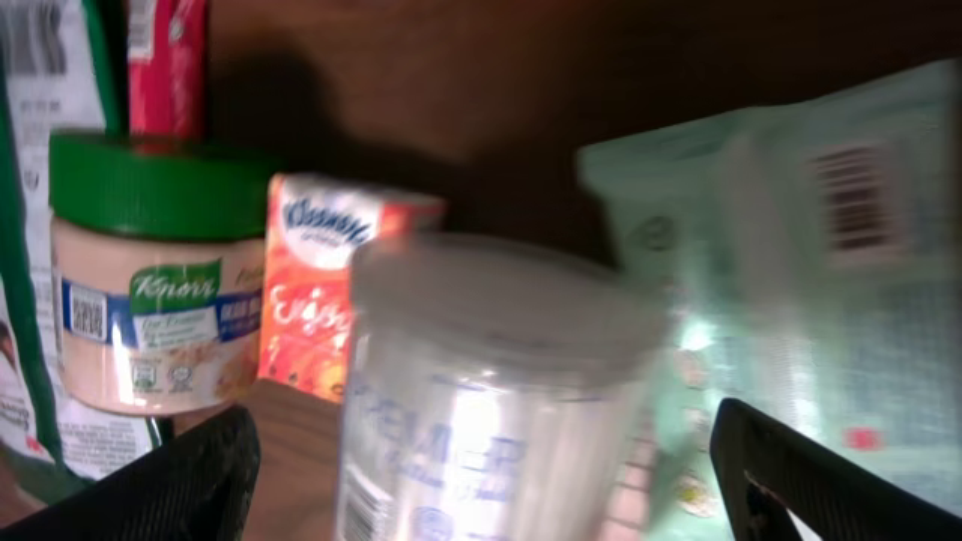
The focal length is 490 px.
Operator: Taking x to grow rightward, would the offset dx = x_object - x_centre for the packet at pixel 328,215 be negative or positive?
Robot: Negative.
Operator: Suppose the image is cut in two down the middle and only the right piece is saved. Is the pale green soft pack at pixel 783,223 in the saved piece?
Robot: Yes.
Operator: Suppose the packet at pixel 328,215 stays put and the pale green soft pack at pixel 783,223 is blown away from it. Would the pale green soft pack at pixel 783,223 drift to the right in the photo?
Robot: Yes.
